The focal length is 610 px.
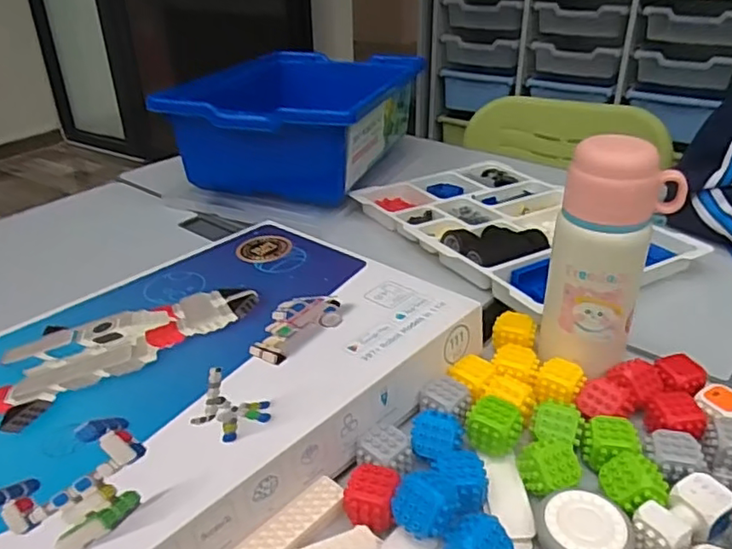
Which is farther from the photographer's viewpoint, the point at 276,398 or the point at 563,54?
the point at 563,54

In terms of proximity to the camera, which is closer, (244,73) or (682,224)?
(682,224)

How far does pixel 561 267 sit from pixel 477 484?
0.187m

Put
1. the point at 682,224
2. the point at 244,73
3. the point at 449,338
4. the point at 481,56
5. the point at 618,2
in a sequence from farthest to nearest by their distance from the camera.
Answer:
the point at 481,56 → the point at 618,2 → the point at 244,73 → the point at 682,224 → the point at 449,338

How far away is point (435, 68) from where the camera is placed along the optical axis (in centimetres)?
237.9

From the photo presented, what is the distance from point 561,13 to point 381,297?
73.16 inches

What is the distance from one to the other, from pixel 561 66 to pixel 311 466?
2.065m

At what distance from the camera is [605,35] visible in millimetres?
2005

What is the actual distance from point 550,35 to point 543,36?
0.094 feet

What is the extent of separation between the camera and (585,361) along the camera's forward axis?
1.675ft

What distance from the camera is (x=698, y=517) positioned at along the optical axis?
15.24 inches

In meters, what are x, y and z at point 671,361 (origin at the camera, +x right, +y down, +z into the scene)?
(0.254, 0.073, 0.508)

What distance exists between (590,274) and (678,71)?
1.799 meters

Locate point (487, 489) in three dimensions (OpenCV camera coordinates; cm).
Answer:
(8.3, 14.7, 41.7)

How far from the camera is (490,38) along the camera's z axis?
2.222 metres

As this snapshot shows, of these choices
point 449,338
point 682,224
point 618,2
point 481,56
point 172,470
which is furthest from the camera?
point 481,56

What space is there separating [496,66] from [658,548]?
2.134 m

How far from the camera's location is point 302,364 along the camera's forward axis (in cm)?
47.7

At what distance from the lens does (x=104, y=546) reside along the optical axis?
341 millimetres

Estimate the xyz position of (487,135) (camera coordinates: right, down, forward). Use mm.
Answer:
(255, -292, 1286)

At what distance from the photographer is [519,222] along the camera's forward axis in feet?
2.483

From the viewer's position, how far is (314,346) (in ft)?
1.624
